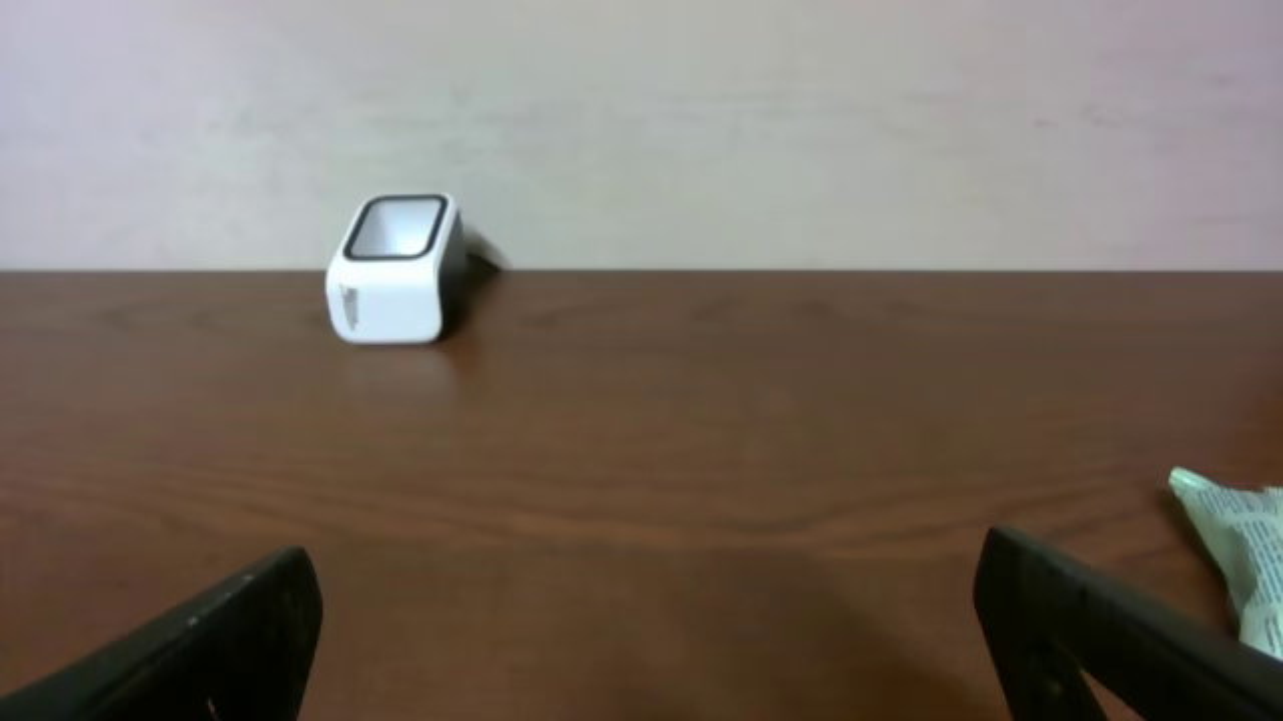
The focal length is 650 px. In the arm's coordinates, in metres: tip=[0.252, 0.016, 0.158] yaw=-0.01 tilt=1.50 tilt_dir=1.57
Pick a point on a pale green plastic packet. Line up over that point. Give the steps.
Pale green plastic packet: at (1235, 517)
Where the gripper would land: below the picture
Error right in the picture ≈ 0.261 m
Error up in the picture ≈ 0.156 m
Picture right, in the arm's axes = (cos(yaw), sin(yaw)) = (cos(-0.01), sin(-0.01)) = (1.000, -0.010)
Picture up, in the arm's axes = (-sin(yaw), cos(yaw)) = (0.010, 1.000)
Move = error right * picture right + error up * picture up = 0.261 * (1.000, -0.010) + 0.156 * (0.010, 1.000) = (0.263, 0.153) m
New position = tip + move = (0.252, 0.016) + (0.263, 0.153) = (0.515, 0.169) m
Length of the move = sqrt(0.263^2 + 0.153^2) = 0.304 m
Lined up before moving (within 0.02 m)? 0.304 >= 0.02, so no
